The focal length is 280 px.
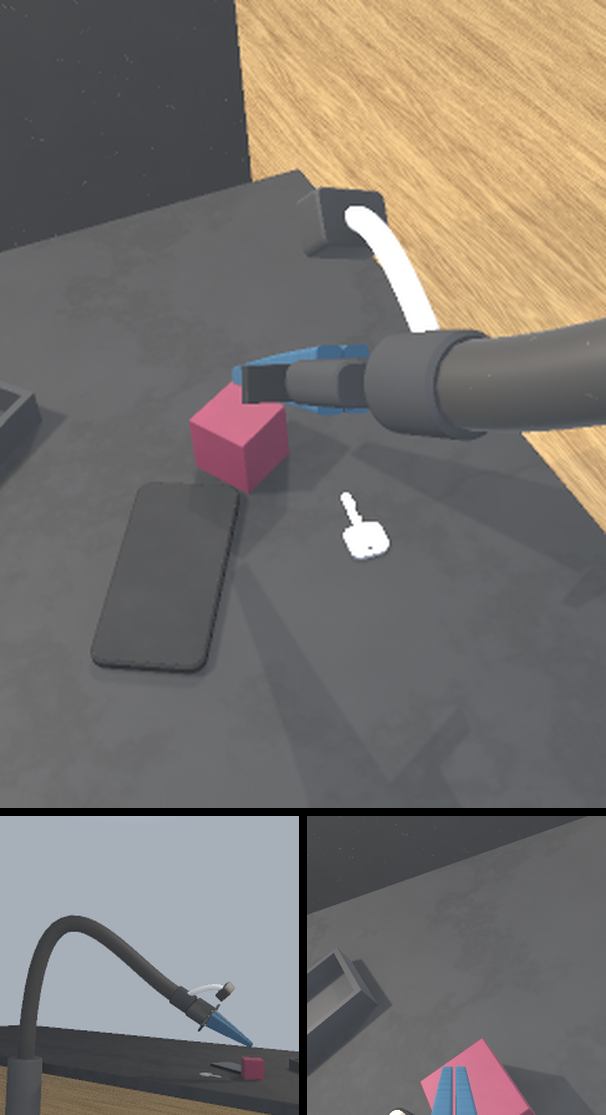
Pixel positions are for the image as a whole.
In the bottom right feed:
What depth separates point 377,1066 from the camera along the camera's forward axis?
24.7 cm

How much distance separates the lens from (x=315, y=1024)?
0.876ft

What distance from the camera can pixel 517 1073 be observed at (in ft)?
0.655

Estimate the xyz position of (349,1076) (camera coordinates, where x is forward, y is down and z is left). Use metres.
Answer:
(0.251, 0.101, 0.097)

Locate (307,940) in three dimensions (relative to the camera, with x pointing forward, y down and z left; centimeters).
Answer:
(44.3, -4.1, 24.2)

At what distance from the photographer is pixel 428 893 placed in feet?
1.281

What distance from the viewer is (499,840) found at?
56.4 cm

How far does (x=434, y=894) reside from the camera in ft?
1.256

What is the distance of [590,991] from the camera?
0.710 feet

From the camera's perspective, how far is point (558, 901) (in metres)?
0.287

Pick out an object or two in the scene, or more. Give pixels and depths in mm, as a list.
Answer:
- tray [313,1005]: 329 mm
- block [490,1098]: 151 mm

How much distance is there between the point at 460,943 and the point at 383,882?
0.424 meters
